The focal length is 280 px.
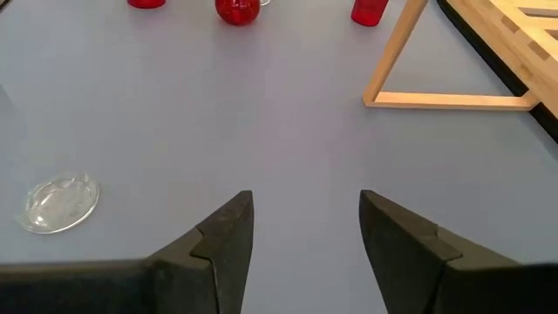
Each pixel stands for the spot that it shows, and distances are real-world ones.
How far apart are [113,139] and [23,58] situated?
0.177 meters

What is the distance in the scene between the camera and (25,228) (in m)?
0.221

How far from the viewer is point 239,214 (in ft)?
0.267

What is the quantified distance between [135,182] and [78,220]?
5.1 centimetres

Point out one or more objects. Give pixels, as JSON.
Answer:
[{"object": "clear vase", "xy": [59, 202]}]

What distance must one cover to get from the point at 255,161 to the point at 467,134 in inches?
10.75

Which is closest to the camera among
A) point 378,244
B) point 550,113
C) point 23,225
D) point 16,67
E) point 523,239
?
point 378,244

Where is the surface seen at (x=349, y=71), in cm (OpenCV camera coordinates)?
(10.1, -11.9, 40.1)

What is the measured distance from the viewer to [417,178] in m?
0.301

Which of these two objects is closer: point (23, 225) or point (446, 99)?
point (23, 225)

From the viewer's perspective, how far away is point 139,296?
0.116 ft

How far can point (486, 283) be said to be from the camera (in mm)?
49

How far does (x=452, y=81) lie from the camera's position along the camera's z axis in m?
0.420

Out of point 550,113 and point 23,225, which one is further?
point 550,113

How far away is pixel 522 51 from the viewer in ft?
0.533

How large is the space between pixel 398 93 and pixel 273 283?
0.285 metres

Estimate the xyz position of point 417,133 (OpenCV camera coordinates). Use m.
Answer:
(0.169, -0.026, 0.343)

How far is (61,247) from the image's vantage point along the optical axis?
21.6 centimetres
